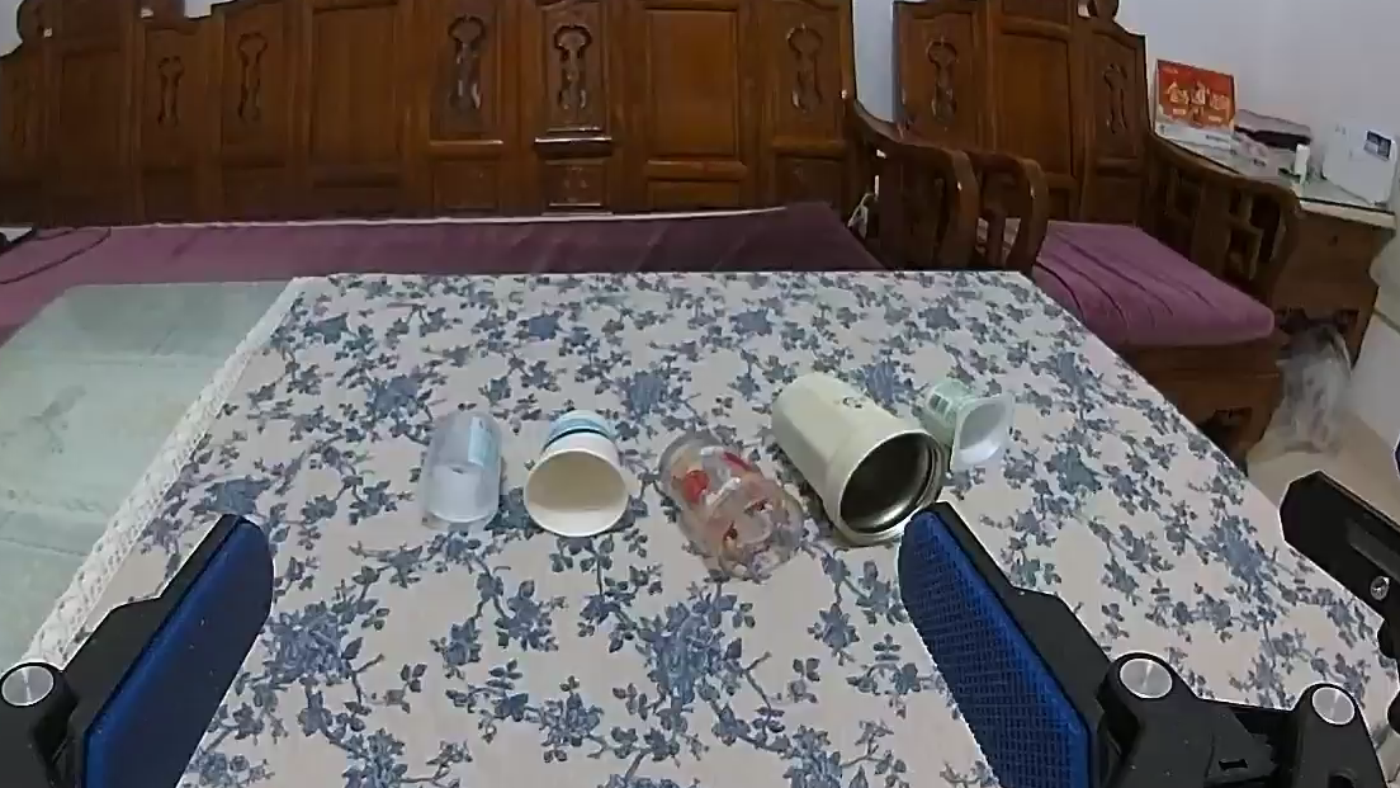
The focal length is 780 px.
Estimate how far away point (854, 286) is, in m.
0.949
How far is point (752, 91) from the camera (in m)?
1.569
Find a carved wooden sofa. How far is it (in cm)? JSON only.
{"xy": [439, 121], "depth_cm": 159.0}
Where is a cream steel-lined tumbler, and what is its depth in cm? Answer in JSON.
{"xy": [857, 457], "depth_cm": 48.6}
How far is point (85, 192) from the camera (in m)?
1.614
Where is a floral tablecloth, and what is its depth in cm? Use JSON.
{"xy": [591, 704], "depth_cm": 39.7}
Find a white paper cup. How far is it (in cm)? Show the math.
Position in the image: (578, 489)
Edges: (528, 474), (627, 474)
Apparent span = 627 - 528 = 99 px
Physical span: about 6.8 cm
Distance from the camera = focal length * physical span / apparent span = 780 * 6.8 / 99 = 53.6 cm
